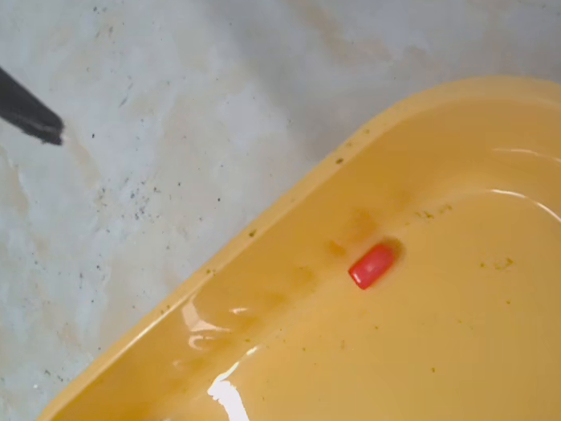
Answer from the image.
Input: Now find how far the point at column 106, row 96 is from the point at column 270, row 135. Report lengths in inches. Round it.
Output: 4 in.
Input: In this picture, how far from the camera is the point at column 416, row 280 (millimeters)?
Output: 210 mm.
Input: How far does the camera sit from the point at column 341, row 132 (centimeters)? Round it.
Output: 24 cm.
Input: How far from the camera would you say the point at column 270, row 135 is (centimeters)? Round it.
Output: 25 cm.
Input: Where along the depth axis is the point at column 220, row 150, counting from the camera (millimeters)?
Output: 260 mm.
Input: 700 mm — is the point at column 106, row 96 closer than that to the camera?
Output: Yes.
